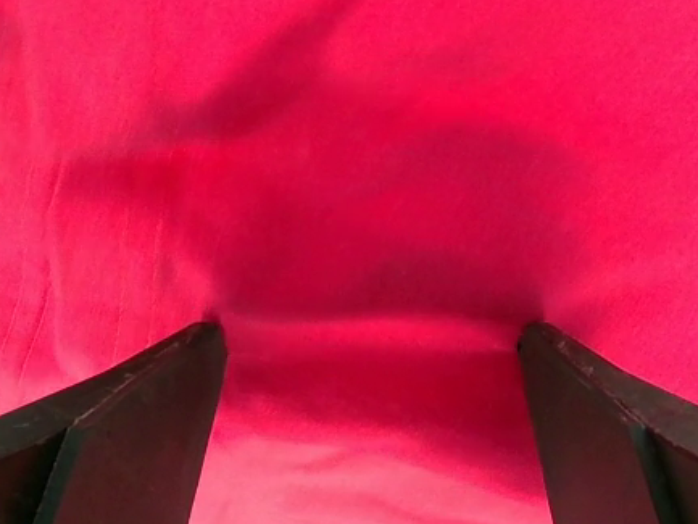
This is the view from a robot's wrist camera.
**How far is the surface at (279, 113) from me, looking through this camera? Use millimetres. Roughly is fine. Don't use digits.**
one hundred twenty-six millimetres

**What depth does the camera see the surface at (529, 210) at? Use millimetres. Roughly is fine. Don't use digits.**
one hundred twenty-four millimetres

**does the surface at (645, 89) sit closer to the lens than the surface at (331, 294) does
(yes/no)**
yes

